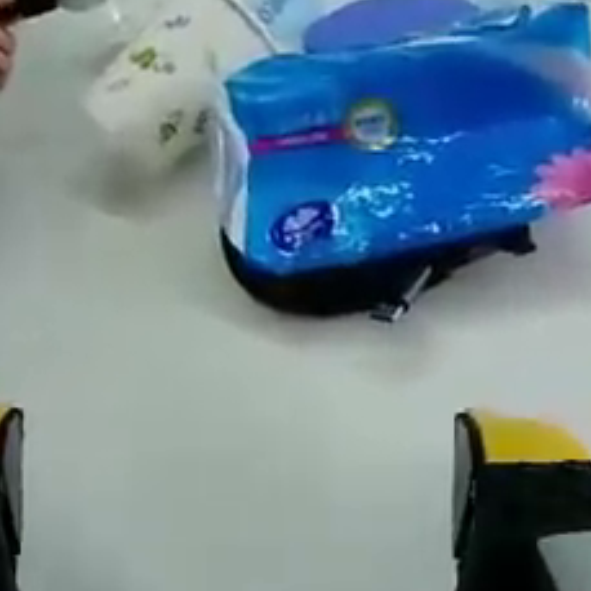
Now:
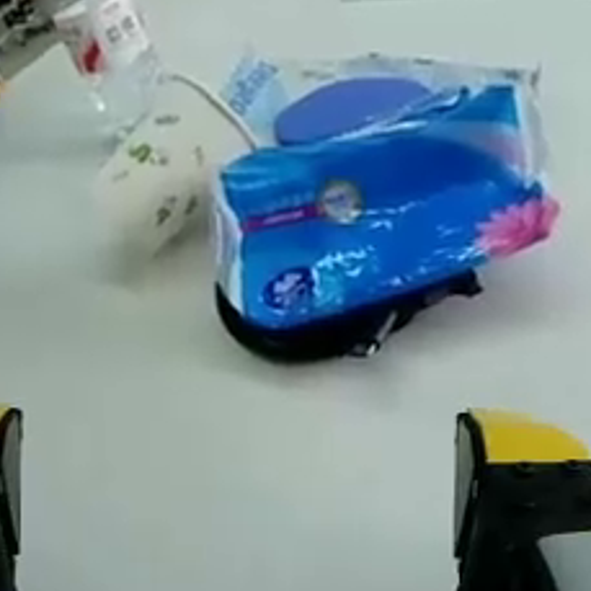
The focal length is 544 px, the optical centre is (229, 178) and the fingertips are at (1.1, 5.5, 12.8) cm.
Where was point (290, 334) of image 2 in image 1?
[300, 283]
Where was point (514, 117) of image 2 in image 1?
[588, 42]
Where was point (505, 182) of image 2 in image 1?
[572, 120]
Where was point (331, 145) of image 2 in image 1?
[363, 56]
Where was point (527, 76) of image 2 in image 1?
out of view
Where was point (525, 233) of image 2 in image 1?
out of view
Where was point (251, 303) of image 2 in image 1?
[256, 242]
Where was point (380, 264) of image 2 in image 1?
[416, 205]
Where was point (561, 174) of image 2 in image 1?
out of view
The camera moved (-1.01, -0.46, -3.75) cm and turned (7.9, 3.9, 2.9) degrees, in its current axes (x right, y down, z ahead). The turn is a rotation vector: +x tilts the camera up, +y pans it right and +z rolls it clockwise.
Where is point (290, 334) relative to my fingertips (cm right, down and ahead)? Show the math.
Same point in image 1: (300, 283)
Lens distortion: too large to triangulate
Depth ~ 21.6 cm
Right of the camera ~ 2.5 cm
Down from the camera ~ 6.4 cm
From the fingertips = (right, down, depth) - fingertips = (2.5, 6.4, 21.6) - (1.1, 5.5, 12.8) = (1.4, 0.9, 8.8) cm
Would closing now pinch that exact spot? no
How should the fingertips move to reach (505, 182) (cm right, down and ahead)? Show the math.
Same point in image 1: (572, 120)
Lens distortion: too large to triangulate
Depth ~ 20.0 cm
Right of the camera ~ 11.1 cm
Down from the camera ~ 0.2 cm
From the fingertips = (right, down, depth) - fingertips = (11.1, 0.2, 20.0) - (1.1, 5.5, 12.8) = (10.0, -5.3, 7.2) cm
Would closing now pinch that exact spot? no
